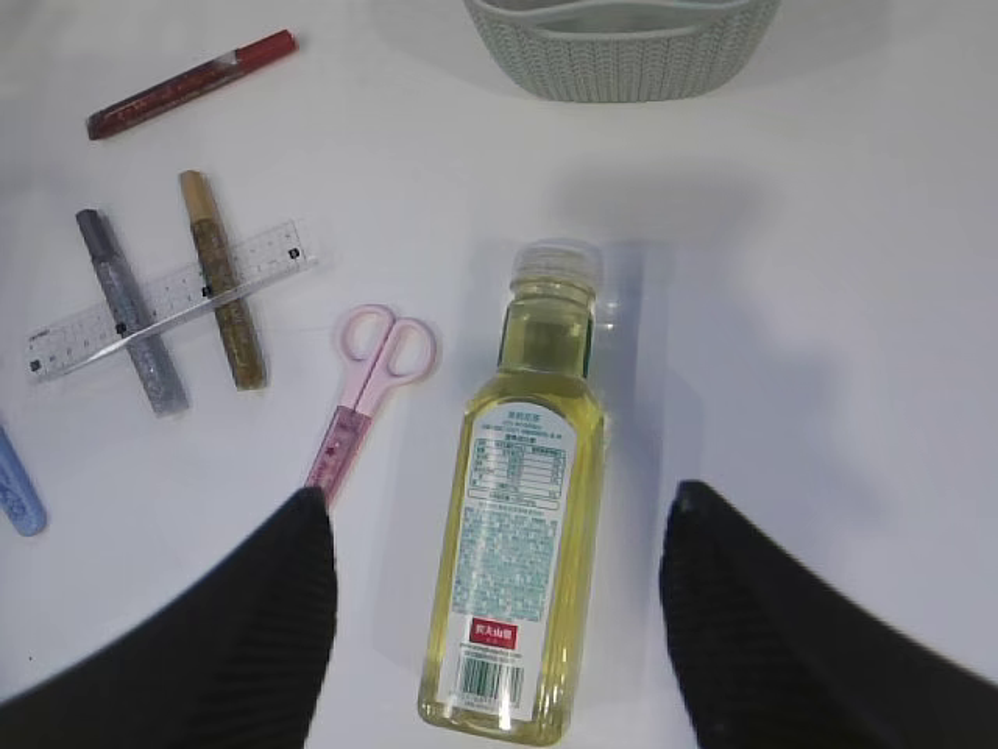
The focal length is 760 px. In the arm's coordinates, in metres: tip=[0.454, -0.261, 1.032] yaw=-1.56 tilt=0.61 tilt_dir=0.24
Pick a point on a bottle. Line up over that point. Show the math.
Bottle: at (523, 517)
Where the gripper would land: (562, 487)
Offset right in the picture ≈ -0.015 m
Offset up in the picture ≈ -0.011 m
Picture right, in the arm's axes = (cos(yaw), sin(yaw)) = (cos(-1.56), sin(-1.56)) = (0.011, -1.000)
Picture up, in the arm's axes = (-sin(yaw), cos(yaw)) = (1.000, 0.011)
Move = offset right · picture right + offset up · picture up = -0.015 · (0.011, -1.000) + (-0.011) · (1.000, 0.011) = (-0.011, 0.015) m
Goal = tip + move = (0.454, -0.261) + (-0.011, 0.015) = (0.443, -0.246) m
Length of the move = √((-0.011)² + 0.015²) = 0.019 m
Lined up already (within 0.02 m)? 0.019 < 0.02, so yes
